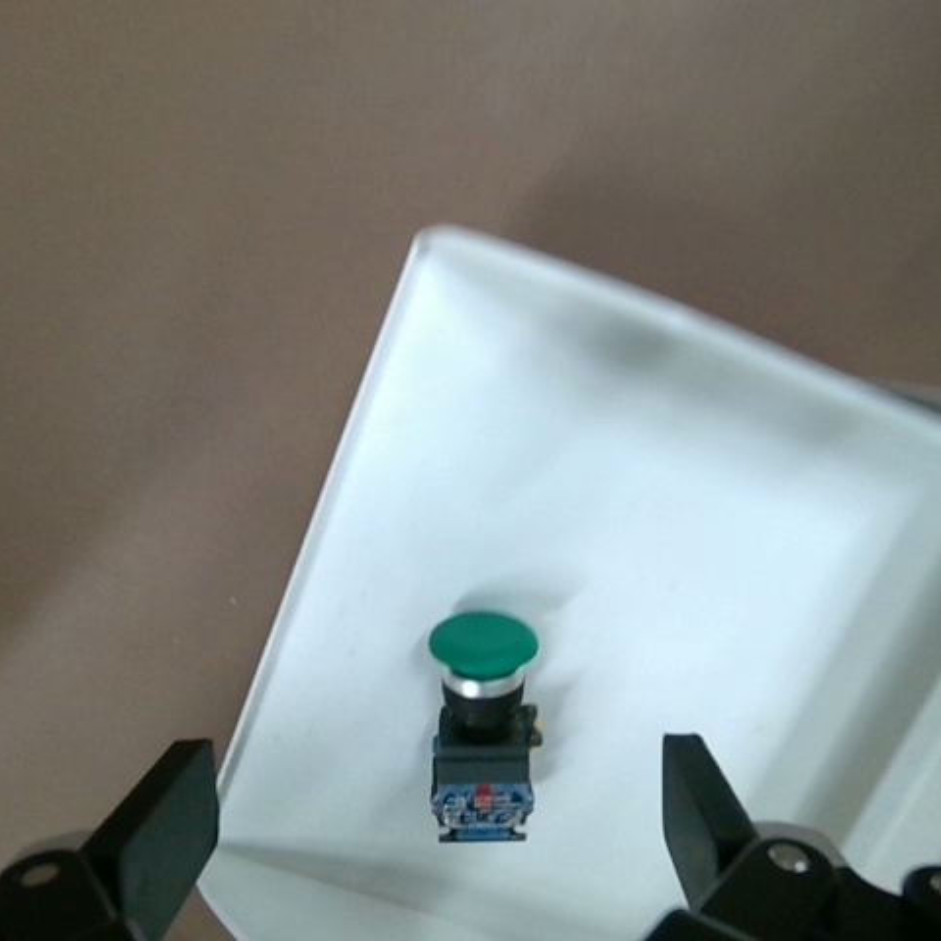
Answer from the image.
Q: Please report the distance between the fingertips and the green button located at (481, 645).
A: approx. 9.8 centimeters
